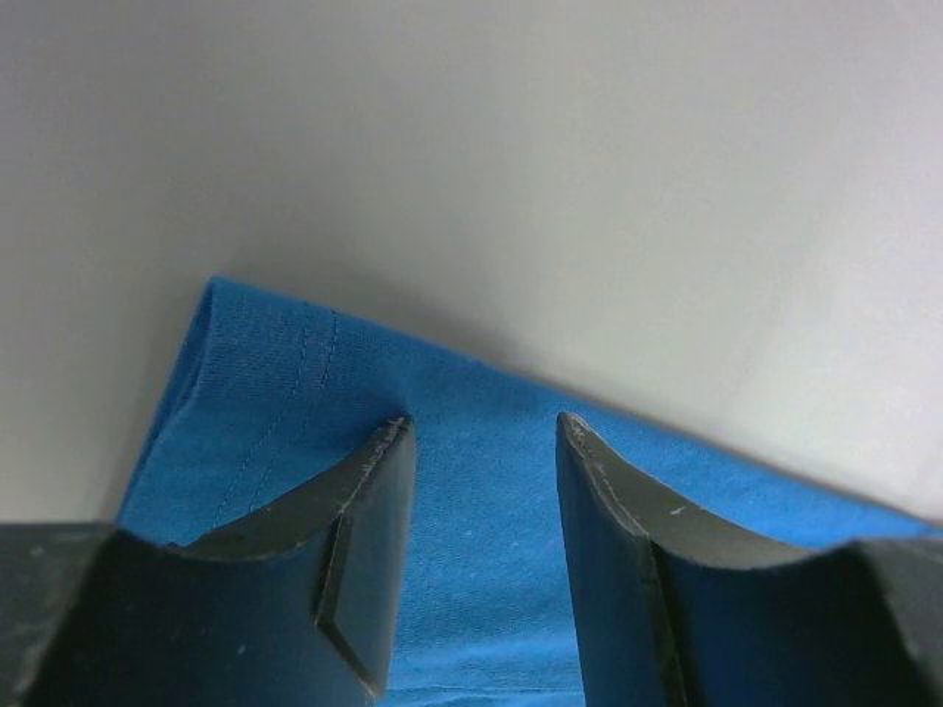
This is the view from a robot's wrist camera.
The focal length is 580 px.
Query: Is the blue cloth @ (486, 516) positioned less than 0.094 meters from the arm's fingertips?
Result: Yep.
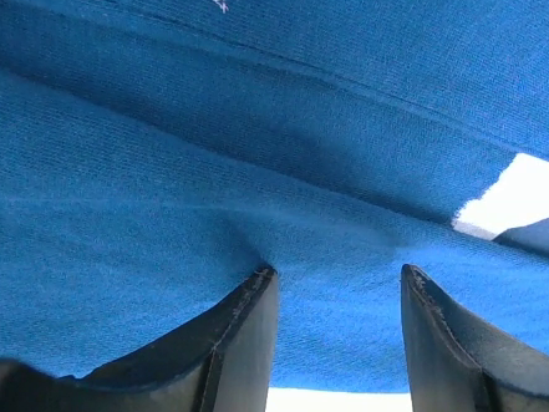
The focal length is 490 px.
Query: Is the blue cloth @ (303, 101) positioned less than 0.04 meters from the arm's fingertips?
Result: Nope.
